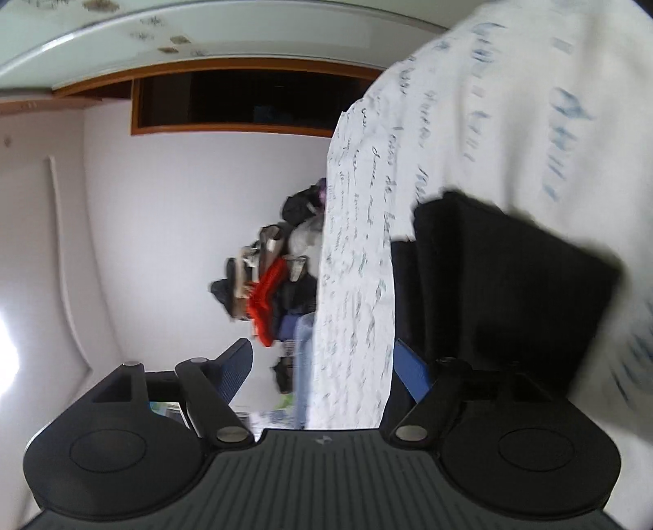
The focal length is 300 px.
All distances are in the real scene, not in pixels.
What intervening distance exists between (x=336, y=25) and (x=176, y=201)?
2.14m

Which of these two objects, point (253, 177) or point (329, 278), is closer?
point (329, 278)

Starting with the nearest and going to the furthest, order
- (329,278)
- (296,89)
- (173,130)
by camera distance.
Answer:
1. (329,278)
2. (173,130)
3. (296,89)

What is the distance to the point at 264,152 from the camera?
223.7 centimetres

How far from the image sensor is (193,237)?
8.084ft

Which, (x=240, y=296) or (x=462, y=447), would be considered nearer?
(x=462, y=447)

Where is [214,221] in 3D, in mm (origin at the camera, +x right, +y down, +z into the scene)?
(-968, -472, 2429)

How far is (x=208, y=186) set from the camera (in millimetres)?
2294

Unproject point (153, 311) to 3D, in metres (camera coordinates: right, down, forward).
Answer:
(-1.808, 0.357, 2.747)

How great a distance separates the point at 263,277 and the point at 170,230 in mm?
1042

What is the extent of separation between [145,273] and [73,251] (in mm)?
783

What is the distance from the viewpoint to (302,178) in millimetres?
2359

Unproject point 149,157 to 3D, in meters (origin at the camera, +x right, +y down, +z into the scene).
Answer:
(-1.517, -1.016, 2.105)

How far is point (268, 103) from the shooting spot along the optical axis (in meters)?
2.79

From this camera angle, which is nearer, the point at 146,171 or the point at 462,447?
the point at 462,447

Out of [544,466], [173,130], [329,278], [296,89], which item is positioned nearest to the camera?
[544,466]

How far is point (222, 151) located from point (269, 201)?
582mm

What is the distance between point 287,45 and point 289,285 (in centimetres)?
154.1

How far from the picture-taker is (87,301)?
7.464 ft

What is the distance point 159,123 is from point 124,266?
1402mm

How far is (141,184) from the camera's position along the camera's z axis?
7.186 feet

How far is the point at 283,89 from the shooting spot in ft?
9.69

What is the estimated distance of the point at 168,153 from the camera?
2.12 m
